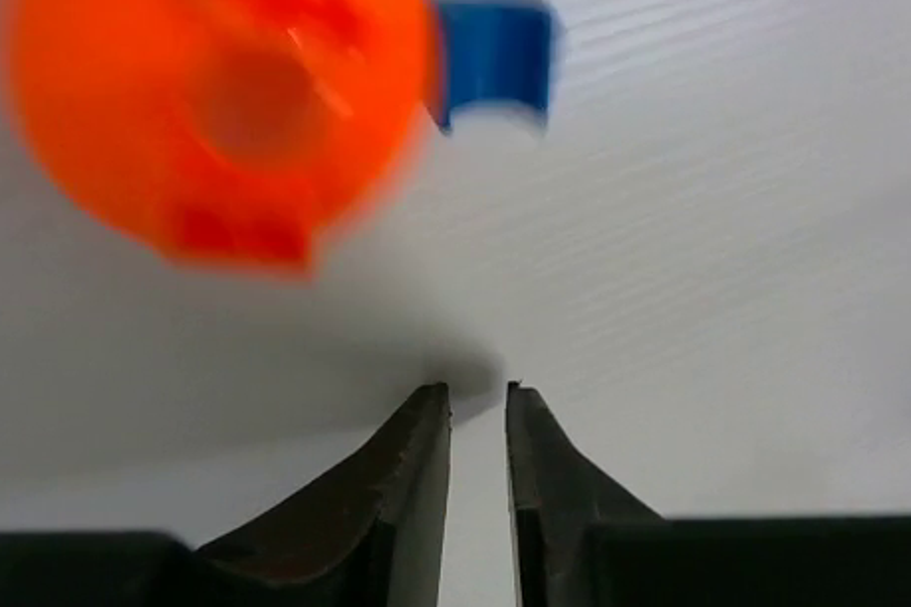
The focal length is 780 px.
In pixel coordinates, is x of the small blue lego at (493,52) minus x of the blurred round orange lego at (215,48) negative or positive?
Positive.
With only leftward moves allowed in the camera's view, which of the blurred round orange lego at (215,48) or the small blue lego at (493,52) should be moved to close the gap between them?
The small blue lego.
